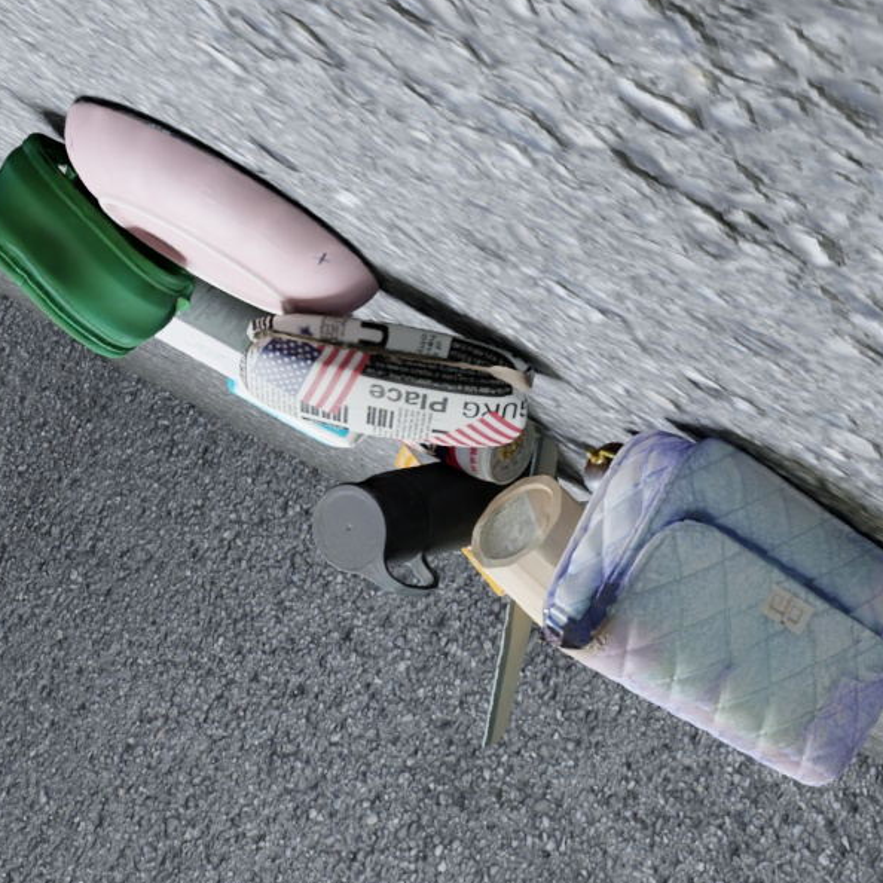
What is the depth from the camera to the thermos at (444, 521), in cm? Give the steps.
Opposite edges: (393, 592), (550, 441)
Actual span parallel to the image plane ≈ 15.6 cm
Apparent span = sqrt((550 - 393)^2 + (592 - 441)^2) = 218 px
Focal length ≈ 1360 px
Depth = focal length * actual span / apparent span = 1360 * 15.6 / 218 = 97.3 cm
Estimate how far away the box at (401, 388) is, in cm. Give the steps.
Opposite edges: (241, 360), (527, 407)
Actual span parallel to the image plane ≈ 16.0 cm
Apparent span = sqrt((527 - 241)^2 + (407 - 360)^2) = 290 px
Depth = focal length * actual span / apparent span = 1360 * 16.0 / 290 = 75.0 cm
